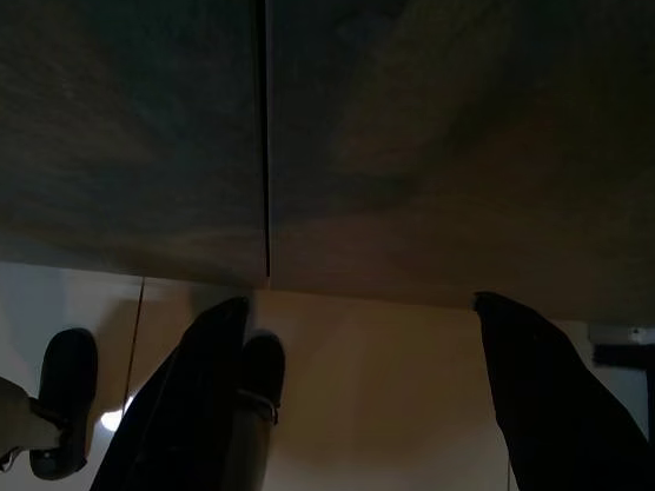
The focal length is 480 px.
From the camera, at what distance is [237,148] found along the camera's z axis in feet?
0.53

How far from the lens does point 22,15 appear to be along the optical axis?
99 mm

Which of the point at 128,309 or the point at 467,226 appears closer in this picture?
the point at 467,226

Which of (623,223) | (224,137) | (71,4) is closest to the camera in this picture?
(71,4)

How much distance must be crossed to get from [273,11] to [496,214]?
121mm

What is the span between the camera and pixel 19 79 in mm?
127

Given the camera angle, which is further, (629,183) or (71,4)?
(629,183)

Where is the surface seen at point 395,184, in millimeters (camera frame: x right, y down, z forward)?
(25, -23, 182)

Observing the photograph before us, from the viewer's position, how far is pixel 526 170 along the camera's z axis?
0.16m

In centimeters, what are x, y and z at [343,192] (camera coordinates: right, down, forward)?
(0.6, -2.2, 19.7)

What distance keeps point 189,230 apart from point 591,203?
21.1 cm

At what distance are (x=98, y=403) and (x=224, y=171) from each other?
22.69 inches

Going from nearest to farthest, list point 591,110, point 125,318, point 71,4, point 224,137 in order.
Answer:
point 71,4 → point 591,110 → point 224,137 → point 125,318

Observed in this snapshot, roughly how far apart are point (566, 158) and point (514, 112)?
1.38 inches

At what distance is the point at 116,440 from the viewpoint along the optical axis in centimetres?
7.0

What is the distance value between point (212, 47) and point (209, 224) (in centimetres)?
16.7

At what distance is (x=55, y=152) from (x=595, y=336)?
2.513 feet

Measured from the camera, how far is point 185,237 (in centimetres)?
31.0

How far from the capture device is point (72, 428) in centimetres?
61.2

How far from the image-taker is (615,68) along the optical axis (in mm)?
98

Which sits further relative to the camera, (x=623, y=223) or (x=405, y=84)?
(x=623, y=223)

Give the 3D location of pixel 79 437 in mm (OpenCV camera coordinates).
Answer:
(-322, 249, 619)

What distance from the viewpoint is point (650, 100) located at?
11.0 cm
